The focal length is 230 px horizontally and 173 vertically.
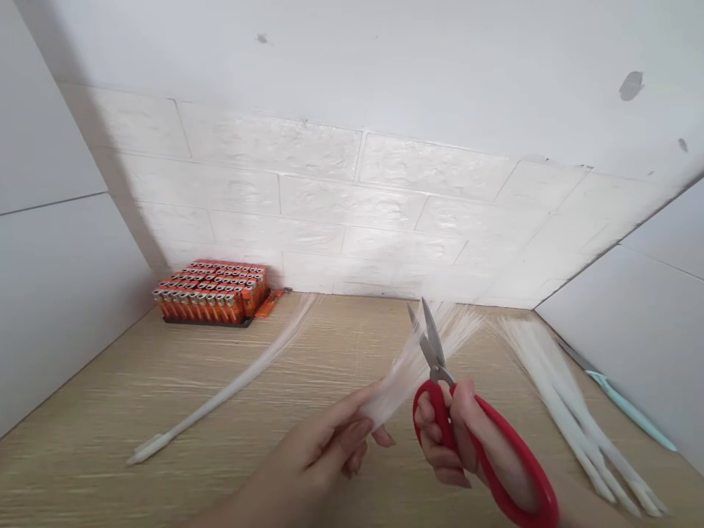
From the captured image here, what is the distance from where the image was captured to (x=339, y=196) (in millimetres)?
325

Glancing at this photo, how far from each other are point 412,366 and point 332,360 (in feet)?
0.460

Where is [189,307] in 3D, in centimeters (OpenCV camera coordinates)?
(-22.7, 8.2, 34.6)

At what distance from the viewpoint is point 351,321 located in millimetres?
400

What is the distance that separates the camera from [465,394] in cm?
15.5

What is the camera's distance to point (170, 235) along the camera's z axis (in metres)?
0.382

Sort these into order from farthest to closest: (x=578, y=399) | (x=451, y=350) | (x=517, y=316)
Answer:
(x=517, y=316) → (x=578, y=399) → (x=451, y=350)

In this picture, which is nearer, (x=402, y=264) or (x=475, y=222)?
(x=475, y=222)

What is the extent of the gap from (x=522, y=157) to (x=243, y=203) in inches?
15.06

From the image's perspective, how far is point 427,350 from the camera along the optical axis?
0.214m

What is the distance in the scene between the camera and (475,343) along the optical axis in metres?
0.376

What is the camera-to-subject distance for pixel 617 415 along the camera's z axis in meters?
0.281

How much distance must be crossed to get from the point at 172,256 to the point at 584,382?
704 millimetres

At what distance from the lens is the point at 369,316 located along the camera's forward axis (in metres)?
0.419

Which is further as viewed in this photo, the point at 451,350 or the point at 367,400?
the point at 451,350

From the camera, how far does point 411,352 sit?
0.223 metres

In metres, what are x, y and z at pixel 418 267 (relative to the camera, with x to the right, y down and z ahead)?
(0.124, 0.008, 0.415)

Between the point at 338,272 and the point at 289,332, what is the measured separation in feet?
0.500

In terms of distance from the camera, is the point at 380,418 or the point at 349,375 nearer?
the point at 380,418

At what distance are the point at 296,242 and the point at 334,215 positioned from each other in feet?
0.296

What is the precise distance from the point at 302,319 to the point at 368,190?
0.943ft

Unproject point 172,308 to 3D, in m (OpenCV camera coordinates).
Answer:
(-0.253, 0.083, 0.352)

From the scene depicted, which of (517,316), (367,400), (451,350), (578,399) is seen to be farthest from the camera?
(517,316)
